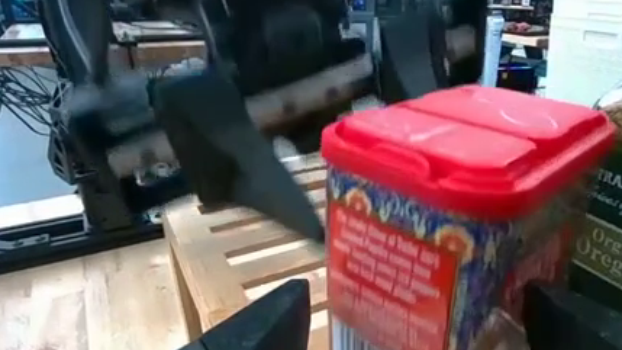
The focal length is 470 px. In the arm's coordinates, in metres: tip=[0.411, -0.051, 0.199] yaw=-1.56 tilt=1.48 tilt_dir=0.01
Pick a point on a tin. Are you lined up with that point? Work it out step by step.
Tin: at (457, 250)
Spot straight below the gripper: (420, 300)
Error right in the picture ≈ 0.004 m
Error up in the picture ≈ -0.017 m (as if seen from straight overhead; perspective puts the point's pixel above the landing spot)
Picture right, in the arm's axes = (cos(yaw), sin(yaw)) = (cos(-1.56), sin(-1.56)) = (0.011, -1.000)
Picture up, in the arm's axes = (-sin(yaw), cos(yaw)) = (1.000, 0.011)
Move = error right × picture right + error up × picture up = 0.004 × (0.011, -1.000) + (-0.017) × (1.000, 0.011) = (-0.017, -0.004) m
Goal = tip + move = (0.411, -0.051) + (-0.017, -0.004) = (0.394, -0.055) m
Length of the move = √((-0.017)² + (-0.004)²) = 0.017 m
Lined up (within 0.02 m)? 0.017 < 0.02, so yes
